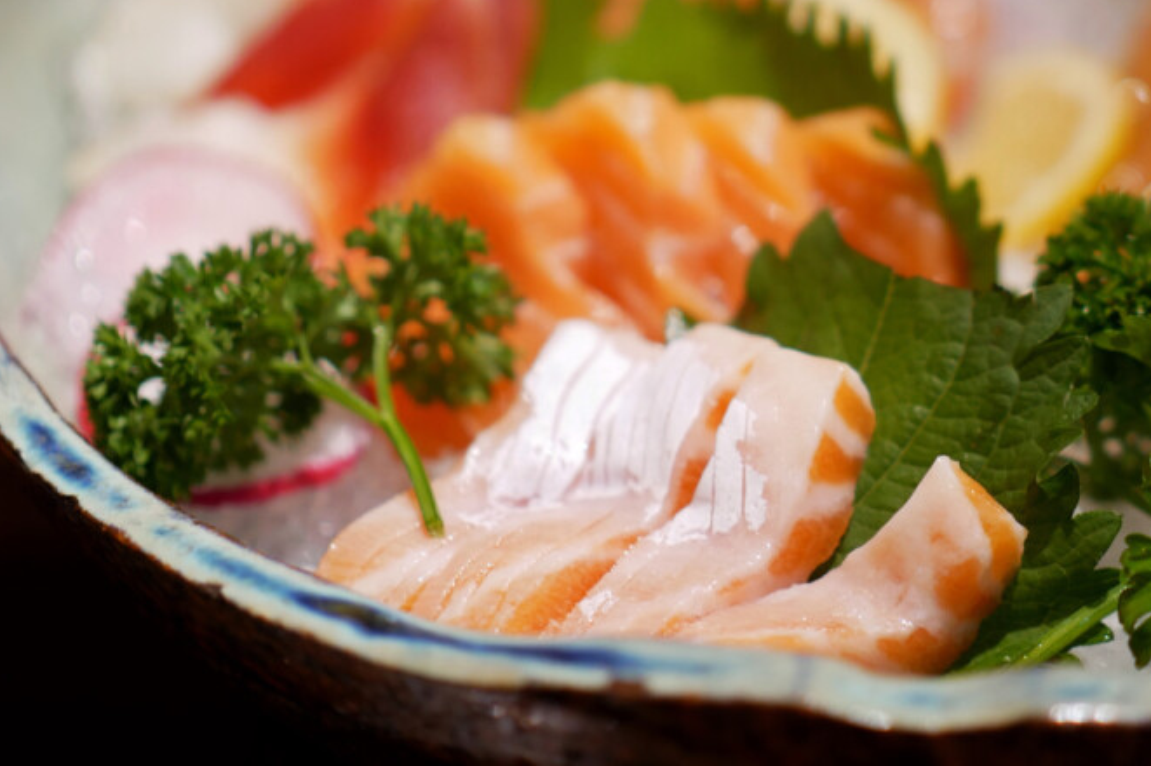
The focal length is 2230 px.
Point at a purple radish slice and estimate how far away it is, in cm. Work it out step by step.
Position in the image: (140, 241)
Edges: (94, 178), (303, 484)
Size in pixels = sqrt((303 - 94)**2 + (484 - 178)**2) = 371 px
Physical size ~ 4.9 cm
Distance = focal length * physical size / size in pixels = 2230 * 4.9 / 371 = 29.5 cm
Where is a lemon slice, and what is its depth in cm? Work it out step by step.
Position in the image: (1043, 138)
Edges: (1003, 237), (1089, 54)
Size in pixels = sqrt((1089 - 1003)**2 + (237 - 54)**2) = 202 px
Physical size ~ 3.1 cm
Distance = focal length * physical size / size in pixels = 2230 * 3.1 / 202 = 34.2 cm
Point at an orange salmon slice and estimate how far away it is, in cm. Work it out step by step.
Position in the image: (556, 481)
Edges: (389, 603), (758, 338)
Size in pixels = sqrt((758 - 389)**2 + (603 - 338)**2) = 454 px
Physical size ~ 5.2 cm
Distance = focal length * physical size / size in pixels = 2230 * 5.2 / 454 = 25.5 cm
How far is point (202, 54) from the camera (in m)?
0.353
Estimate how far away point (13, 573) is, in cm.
30.3
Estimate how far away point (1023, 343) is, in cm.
25.3
